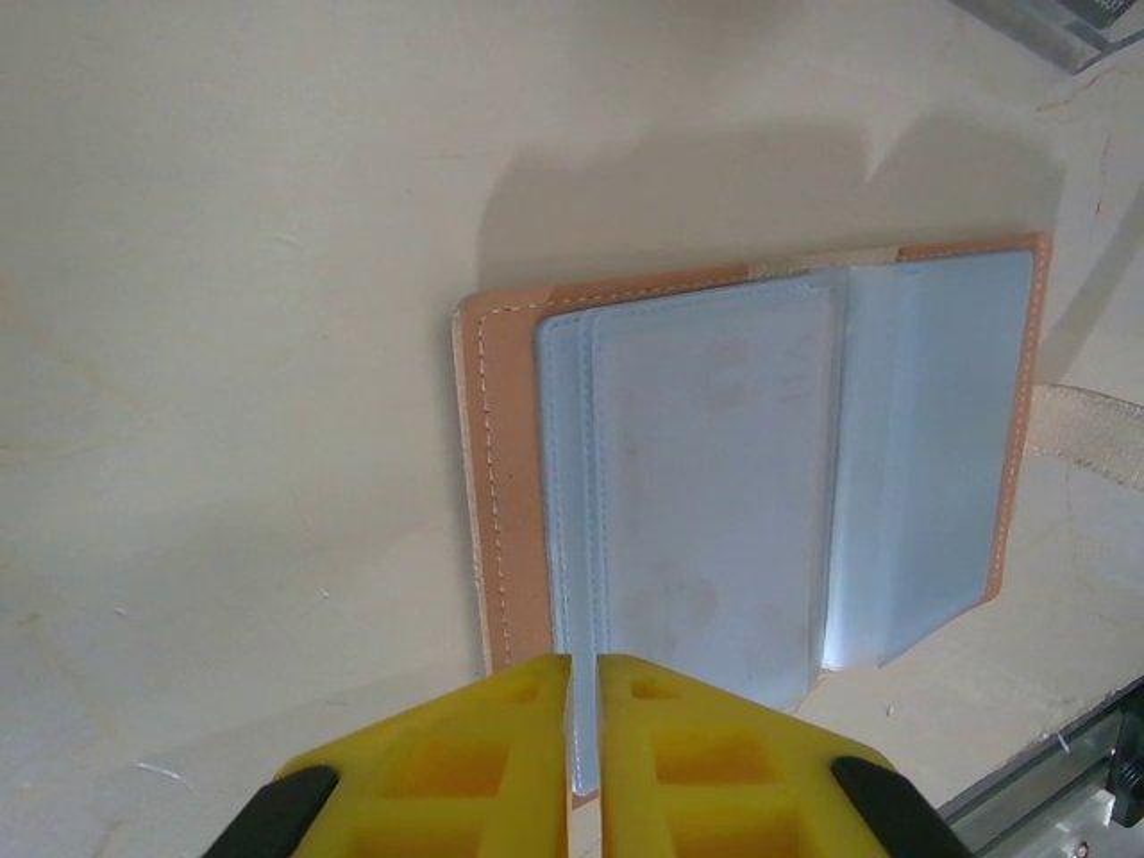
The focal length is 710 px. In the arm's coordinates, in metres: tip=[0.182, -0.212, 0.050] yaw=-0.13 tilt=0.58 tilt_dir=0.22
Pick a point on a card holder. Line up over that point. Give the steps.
Card holder: at (751, 503)
Spot straight below the gripper: (485, 592)
Error right in the image ≈ 0.055 m
Error up in the image ≈ 0.007 m
Image right, in the arm's axes = (cos(yaw), sin(yaw)) = (cos(-0.13), sin(-0.13)) = (0.992, -0.130)
Image up, in the arm's axes = (-sin(yaw), cos(yaw)) = (0.130, 0.992)
Move = error right × image right + error up × image up = 0.055 × (0.992, -0.130) + 0.007 × (0.130, 0.992) = (0.055, 0.000) m
Goal = tip + move = (0.182, -0.212) + (0.055, 0.000) = (0.237, -0.212) m
Distance to move = √(0.055² + 0.000²) = 0.055 m
Lined up to begin with (within 0.02 m)? 0.055 ≥ 0.02, so no
